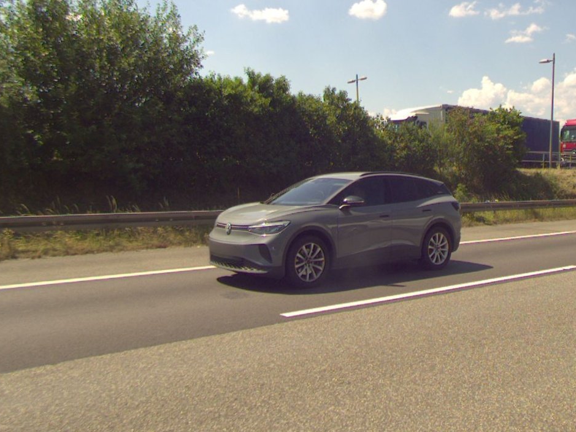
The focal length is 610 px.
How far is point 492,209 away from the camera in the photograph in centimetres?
2295

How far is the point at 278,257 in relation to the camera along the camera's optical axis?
8522 millimetres

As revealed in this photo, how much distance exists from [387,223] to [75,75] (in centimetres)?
984

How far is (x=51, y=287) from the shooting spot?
8.82 m

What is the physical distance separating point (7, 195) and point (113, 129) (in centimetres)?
300

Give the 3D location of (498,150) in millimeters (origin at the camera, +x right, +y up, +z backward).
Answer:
(9094, 2702, -25432)

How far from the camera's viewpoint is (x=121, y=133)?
51.9 ft

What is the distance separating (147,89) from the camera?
17046 millimetres

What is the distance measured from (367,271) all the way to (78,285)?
168 inches

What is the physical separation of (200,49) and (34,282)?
10.6m

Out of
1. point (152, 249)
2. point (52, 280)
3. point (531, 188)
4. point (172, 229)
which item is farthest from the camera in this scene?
point (531, 188)

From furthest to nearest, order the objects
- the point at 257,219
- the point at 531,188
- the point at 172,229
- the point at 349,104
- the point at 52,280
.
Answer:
the point at 531,188 → the point at 349,104 → the point at 172,229 → the point at 52,280 → the point at 257,219

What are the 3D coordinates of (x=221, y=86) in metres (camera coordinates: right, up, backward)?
(-2.05, 3.92, -19.14)

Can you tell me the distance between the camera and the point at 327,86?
21514 mm

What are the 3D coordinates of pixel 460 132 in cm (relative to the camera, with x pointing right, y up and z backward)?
(754, 345, -2572)

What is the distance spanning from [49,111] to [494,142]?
17918 mm

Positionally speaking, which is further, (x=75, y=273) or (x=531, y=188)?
(x=531, y=188)

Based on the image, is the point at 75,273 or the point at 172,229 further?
the point at 172,229

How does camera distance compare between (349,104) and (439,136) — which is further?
(439,136)

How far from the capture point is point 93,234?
1428 centimetres

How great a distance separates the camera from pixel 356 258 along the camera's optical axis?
9.05 metres

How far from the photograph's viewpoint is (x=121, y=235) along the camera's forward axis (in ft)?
51.8

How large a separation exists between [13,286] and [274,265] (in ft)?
11.6
